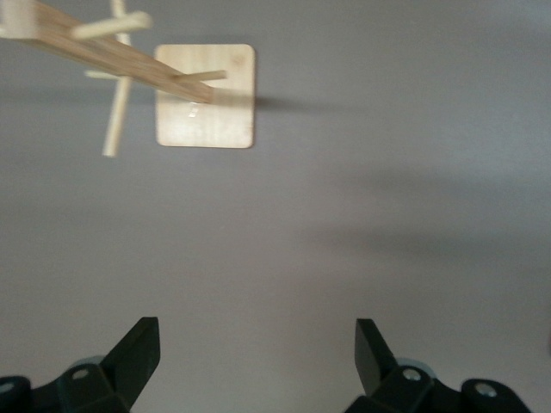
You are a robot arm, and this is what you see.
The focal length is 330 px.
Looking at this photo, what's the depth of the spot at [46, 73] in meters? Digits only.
0.571
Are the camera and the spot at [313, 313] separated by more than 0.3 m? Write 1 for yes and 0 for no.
1
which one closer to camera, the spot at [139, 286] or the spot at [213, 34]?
spot at [213, 34]
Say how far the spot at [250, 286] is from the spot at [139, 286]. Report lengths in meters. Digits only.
0.209
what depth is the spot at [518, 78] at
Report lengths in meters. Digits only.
0.496
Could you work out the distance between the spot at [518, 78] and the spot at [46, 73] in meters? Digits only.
0.766
